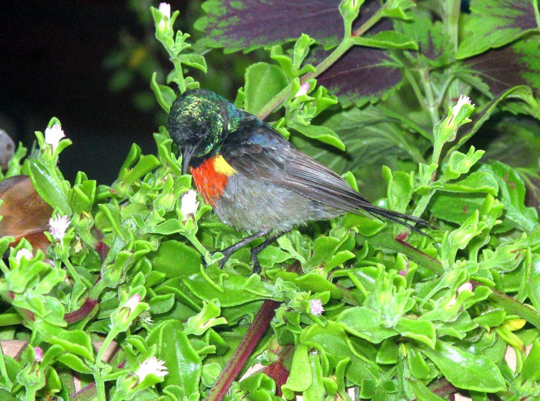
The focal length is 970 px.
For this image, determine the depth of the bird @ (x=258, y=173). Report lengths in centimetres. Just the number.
33.0

